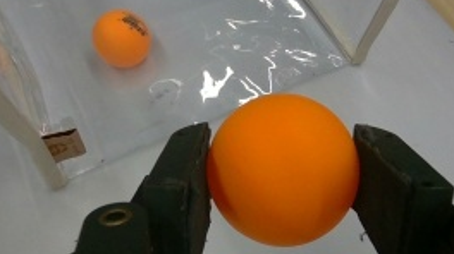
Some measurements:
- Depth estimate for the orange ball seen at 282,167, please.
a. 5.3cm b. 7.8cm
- b.
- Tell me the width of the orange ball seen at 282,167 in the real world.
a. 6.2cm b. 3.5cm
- b.
